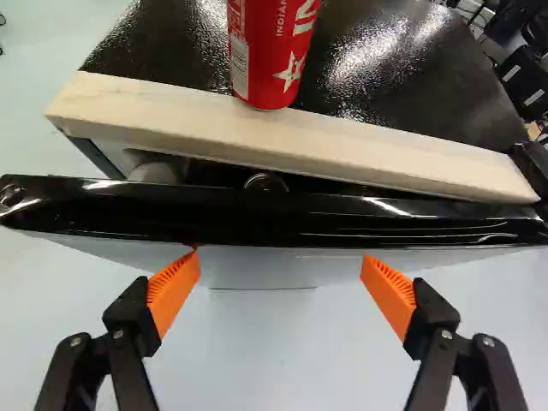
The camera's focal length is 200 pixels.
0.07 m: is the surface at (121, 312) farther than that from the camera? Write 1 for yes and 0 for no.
1
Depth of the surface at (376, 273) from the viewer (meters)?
0.157 m
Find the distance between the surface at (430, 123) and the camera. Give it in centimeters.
21.5 cm
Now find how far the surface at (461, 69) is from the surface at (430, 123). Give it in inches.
5.7 in
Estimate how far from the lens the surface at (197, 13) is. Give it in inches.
9.3 in
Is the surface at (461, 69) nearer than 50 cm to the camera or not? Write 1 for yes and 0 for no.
1
